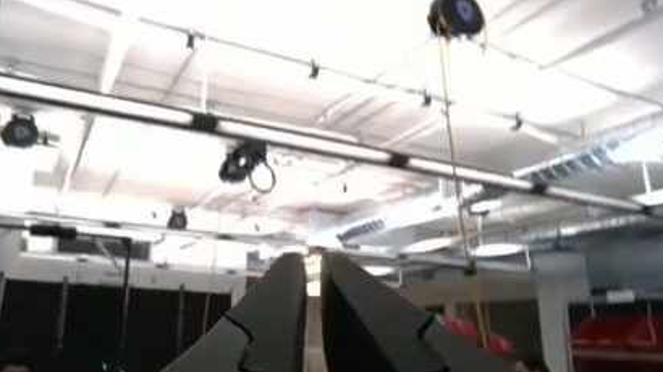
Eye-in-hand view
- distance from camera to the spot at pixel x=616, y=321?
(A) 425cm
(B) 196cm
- A
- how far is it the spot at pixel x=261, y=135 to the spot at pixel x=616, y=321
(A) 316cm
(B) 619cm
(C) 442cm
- A
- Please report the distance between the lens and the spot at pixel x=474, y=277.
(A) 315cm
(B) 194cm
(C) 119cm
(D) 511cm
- D
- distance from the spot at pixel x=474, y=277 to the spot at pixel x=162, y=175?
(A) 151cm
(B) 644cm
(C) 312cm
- C
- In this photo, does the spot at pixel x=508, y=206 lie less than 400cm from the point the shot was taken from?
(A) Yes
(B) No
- B
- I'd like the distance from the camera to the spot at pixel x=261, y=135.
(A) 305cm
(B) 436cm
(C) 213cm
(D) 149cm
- A
